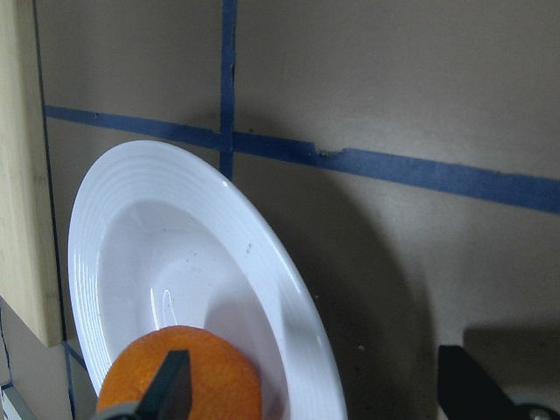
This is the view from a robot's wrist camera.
Q1. Gripper aimed at the orange near 224,380, within 2 centimetres?
1) Yes
2) No
A1. 2

Q2. Gripper aimed at the white round plate near 171,248, within 3.8 centimetres?
1) Yes
2) No
A2. 2

Q3. How much farther forward along the approach axis is the white round plate near 171,248 than the fingertips?
1) 7.3 centimetres
2) 11.8 centimetres
A3. 1

